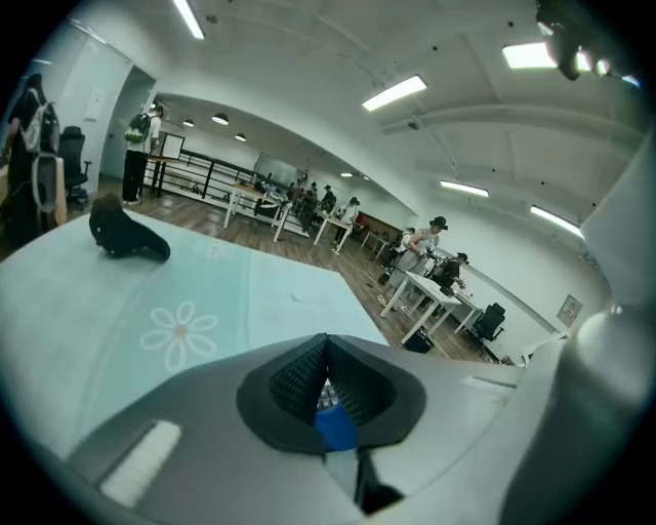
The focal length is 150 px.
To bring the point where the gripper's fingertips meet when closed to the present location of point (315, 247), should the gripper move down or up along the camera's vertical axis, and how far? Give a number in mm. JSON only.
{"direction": "up", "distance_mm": 343}

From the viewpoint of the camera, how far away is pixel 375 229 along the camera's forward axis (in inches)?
218.14

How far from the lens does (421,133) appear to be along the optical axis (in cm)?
251.0

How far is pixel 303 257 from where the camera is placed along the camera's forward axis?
8.919 ft

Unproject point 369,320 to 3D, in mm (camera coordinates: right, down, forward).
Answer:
(153, 224, 543)

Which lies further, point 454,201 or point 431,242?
point 454,201

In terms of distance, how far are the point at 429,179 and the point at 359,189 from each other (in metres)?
2.33

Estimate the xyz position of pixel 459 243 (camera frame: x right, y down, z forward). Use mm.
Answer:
(3744, -478, 3628)

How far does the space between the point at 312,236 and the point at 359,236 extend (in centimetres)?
239.6

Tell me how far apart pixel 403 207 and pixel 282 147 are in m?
4.33

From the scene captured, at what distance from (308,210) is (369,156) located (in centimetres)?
212.2

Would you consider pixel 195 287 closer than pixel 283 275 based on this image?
Yes

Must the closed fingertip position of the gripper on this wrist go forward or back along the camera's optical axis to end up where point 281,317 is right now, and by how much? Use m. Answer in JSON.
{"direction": "forward", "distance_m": 0.263}

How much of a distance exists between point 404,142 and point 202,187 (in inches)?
193.75

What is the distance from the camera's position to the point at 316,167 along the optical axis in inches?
168.18

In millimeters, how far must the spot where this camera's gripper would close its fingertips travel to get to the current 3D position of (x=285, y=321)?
301

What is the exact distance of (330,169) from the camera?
4.40m

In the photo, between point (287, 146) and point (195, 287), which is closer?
point (195, 287)

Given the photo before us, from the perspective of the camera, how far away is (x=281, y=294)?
45.1 centimetres

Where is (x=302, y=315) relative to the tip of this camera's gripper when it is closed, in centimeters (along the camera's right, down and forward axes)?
(-8.0, 10.1, 30.6)

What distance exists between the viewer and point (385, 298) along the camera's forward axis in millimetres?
2607

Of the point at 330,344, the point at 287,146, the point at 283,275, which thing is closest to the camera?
the point at 330,344

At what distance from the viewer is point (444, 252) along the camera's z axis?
13.083ft

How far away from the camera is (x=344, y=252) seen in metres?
4.27

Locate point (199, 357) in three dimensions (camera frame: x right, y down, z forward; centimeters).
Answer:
(-21.9, 16.5, 19.1)

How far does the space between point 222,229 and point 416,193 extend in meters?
5.26

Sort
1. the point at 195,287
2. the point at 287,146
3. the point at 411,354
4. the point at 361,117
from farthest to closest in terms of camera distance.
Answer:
the point at 287,146 → the point at 361,117 → the point at 195,287 → the point at 411,354
